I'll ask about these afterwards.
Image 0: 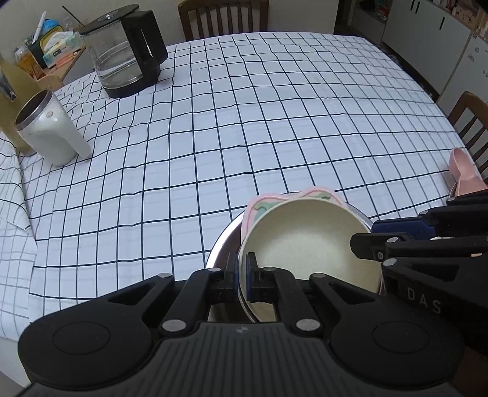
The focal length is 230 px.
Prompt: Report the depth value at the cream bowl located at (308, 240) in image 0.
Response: It's roughly 18.8 cm from the lens.

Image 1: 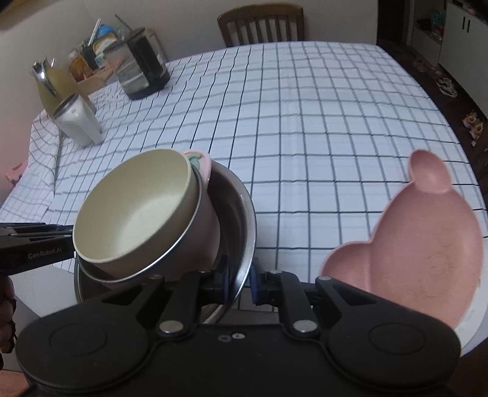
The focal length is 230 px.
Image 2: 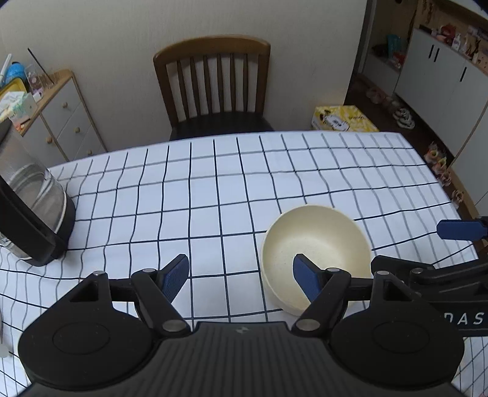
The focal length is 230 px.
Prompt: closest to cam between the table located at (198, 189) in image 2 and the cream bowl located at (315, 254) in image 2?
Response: The cream bowl is nearer the lens.

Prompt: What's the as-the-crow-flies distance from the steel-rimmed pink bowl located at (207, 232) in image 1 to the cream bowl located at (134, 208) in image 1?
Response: Close to 7.6 cm.

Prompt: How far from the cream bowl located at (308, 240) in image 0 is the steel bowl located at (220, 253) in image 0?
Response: Estimated: 7.9 cm.

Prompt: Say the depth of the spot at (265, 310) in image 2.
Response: Somewhere near 22.1 cm.

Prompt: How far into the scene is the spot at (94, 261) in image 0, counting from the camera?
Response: I'd estimate 25.5 cm.

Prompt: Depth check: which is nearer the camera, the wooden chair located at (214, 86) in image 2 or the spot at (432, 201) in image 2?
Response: The spot at (432, 201) in image 2 is closer to the camera.

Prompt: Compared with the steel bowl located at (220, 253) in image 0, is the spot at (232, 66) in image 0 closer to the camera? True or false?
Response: false

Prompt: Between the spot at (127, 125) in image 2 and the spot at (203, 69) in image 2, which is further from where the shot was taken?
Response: The spot at (127, 125) in image 2 is farther.

